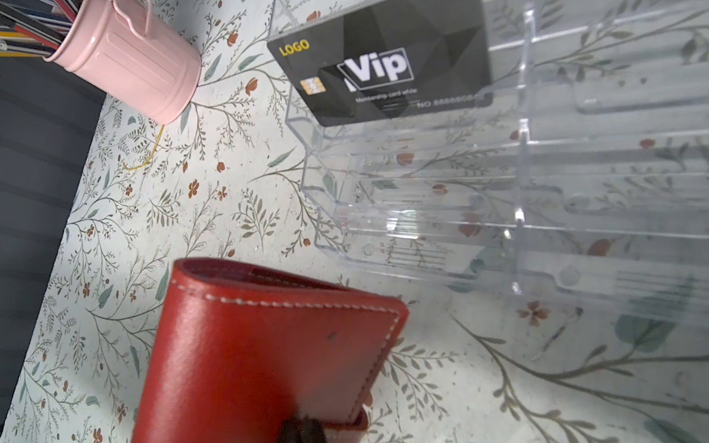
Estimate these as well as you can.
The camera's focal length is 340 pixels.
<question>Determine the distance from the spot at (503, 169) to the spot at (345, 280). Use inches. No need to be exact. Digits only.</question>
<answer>4</answer>
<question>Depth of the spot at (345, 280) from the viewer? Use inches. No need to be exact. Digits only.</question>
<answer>8</answer>
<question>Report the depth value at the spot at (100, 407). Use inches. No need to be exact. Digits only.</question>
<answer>12</answer>
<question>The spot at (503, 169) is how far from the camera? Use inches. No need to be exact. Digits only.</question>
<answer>8</answer>
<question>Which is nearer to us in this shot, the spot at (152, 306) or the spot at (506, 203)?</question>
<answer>spot at (506, 203)</answer>
